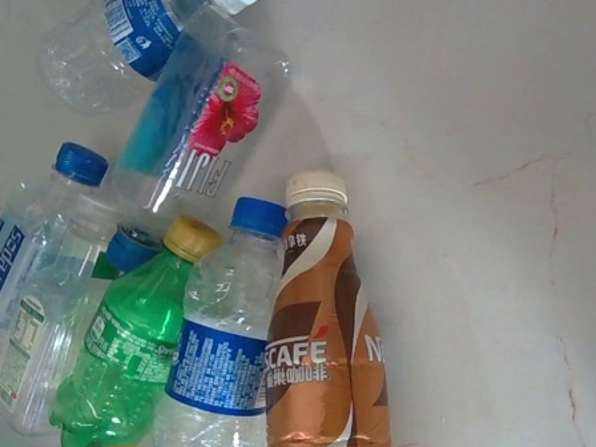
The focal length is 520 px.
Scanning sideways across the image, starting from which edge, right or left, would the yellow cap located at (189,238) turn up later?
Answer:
right
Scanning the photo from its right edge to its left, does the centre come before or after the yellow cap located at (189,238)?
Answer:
before
